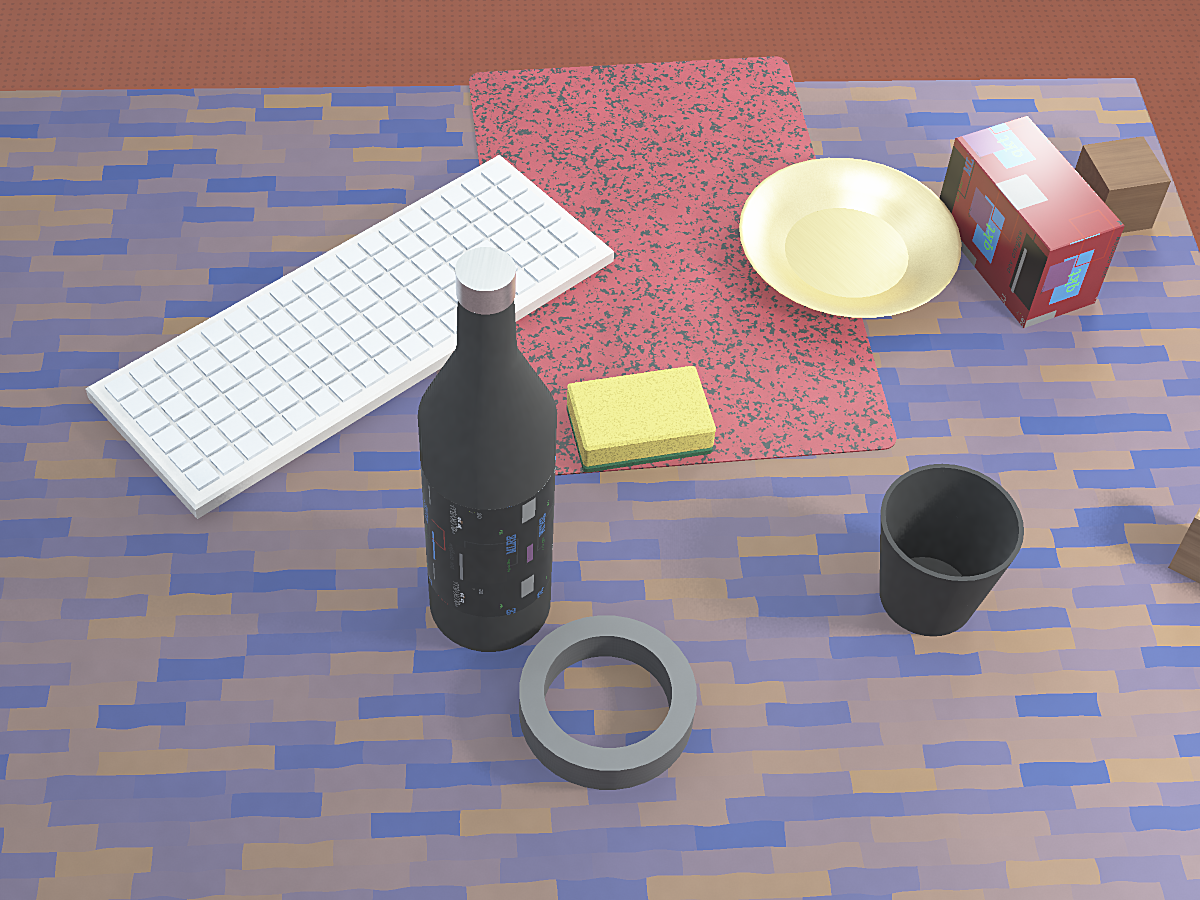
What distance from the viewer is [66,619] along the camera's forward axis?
1101 millimetres

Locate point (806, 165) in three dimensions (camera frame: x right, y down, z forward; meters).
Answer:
(0.155, -0.213, 1.342)

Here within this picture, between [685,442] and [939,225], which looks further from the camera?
[939,225]

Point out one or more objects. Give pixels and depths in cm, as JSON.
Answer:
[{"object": "bottle", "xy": [488, 470], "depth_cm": 95.2}]

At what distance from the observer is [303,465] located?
1.181m

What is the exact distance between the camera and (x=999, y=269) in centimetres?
128.5

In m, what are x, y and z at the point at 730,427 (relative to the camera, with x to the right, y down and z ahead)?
(0.088, -0.015, 1.213)

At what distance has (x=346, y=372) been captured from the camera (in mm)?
1211

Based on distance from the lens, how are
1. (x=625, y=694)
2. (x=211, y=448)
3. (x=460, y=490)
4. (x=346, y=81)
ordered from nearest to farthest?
1. (x=460, y=490)
2. (x=625, y=694)
3. (x=211, y=448)
4. (x=346, y=81)

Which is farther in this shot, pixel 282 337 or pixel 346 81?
pixel 346 81

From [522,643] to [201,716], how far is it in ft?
0.646

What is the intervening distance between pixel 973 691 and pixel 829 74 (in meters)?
1.653

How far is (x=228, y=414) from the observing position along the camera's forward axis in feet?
3.874

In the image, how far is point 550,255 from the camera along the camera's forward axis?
4.202 ft

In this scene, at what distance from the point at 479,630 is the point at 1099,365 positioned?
492 millimetres

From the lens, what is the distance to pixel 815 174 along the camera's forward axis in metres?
1.343

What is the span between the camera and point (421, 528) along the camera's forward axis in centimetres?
115.4

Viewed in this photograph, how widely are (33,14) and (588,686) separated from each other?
1.889 metres
